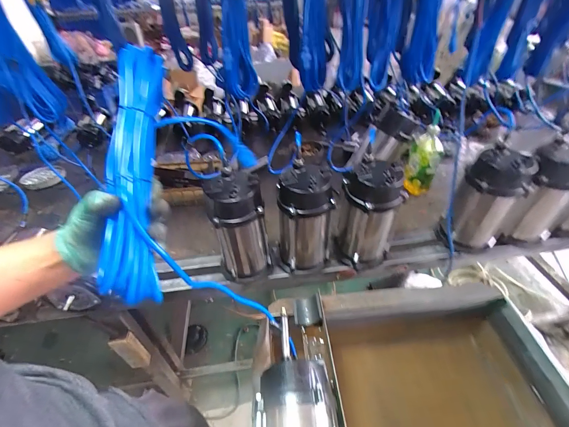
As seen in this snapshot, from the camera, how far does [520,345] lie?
630mm

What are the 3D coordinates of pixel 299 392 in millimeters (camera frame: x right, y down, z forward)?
(22, 261, 414)

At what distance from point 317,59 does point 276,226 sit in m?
0.456

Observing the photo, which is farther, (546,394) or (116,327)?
(116,327)

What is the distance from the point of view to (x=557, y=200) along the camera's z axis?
2.177 feet

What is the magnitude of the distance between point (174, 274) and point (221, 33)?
2.065 feet

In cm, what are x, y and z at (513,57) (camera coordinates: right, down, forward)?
(64.8, -44.1, 80.0)

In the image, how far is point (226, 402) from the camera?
1.199 m

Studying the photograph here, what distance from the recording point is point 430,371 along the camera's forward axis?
0.690 m

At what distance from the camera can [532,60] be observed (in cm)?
84.6

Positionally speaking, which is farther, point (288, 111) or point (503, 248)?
point (288, 111)

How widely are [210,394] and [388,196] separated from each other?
116.8 cm

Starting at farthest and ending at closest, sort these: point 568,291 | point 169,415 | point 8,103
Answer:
point 568,291
point 8,103
point 169,415

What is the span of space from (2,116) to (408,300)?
1.069 m

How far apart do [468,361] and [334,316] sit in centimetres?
34.1

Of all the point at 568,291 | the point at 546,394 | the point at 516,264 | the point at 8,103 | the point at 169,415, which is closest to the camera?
the point at 169,415

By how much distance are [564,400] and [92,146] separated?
1650 millimetres

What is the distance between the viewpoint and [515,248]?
29.81 inches

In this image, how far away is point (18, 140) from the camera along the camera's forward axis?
1.194 m

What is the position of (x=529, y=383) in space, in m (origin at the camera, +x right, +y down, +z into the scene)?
(0.525, 0.365, 0.608)

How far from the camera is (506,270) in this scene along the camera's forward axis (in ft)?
5.313

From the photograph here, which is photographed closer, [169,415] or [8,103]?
[169,415]

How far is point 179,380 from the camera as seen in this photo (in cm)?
110.4
